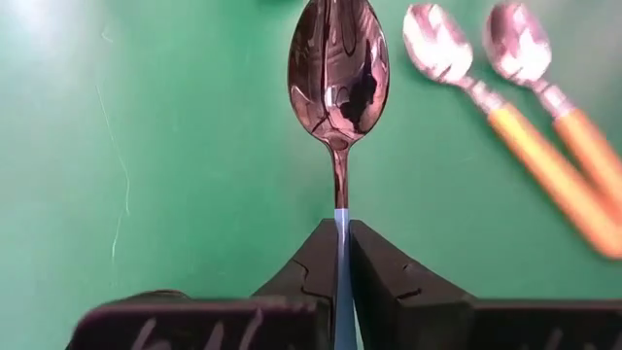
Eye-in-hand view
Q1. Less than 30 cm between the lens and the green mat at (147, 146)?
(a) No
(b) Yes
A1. b

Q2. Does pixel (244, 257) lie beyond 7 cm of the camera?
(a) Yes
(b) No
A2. a

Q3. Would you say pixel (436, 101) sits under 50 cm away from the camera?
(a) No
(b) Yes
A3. b

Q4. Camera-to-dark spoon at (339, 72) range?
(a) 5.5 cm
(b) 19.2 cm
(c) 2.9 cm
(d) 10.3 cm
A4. d

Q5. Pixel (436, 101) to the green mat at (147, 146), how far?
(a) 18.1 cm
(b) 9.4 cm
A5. a

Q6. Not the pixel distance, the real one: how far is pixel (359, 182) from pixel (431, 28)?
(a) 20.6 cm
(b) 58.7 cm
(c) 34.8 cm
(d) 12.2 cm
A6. d

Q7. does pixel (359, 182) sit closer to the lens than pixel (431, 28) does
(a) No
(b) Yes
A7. b

